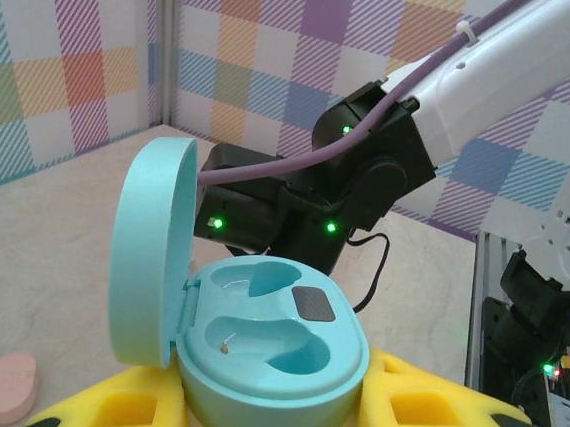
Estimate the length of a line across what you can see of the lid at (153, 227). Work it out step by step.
Actual size ~ 4.4 cm
Edge pixels: (139, 364), (163, 138)
Size in the image = sqrt((163 - 139)**2 + (364 - 138)**2) = 227 px
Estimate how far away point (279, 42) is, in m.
0.766
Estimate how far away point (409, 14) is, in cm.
64.8
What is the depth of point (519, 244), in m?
0.728
